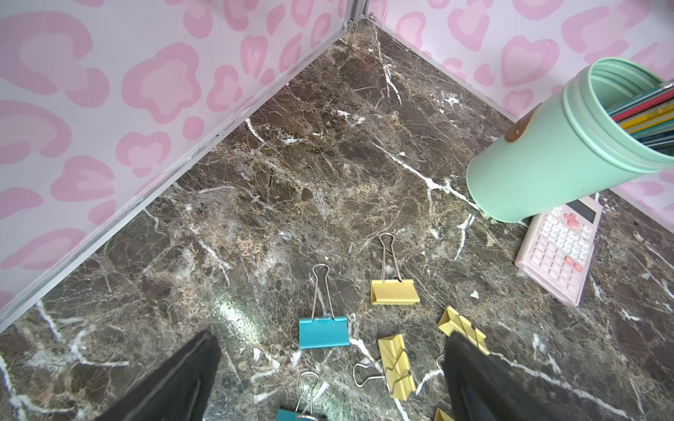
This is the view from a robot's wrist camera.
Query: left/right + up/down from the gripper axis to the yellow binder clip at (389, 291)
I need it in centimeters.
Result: 6.8cm to the right, 10.9cm down
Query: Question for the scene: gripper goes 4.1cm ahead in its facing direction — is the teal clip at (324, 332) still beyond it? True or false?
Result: true
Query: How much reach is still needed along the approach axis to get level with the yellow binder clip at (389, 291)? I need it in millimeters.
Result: roughly 136mm
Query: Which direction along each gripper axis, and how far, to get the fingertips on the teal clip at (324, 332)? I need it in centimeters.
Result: 0.5cm to the left, 12.4cm down, 9.9cm forward
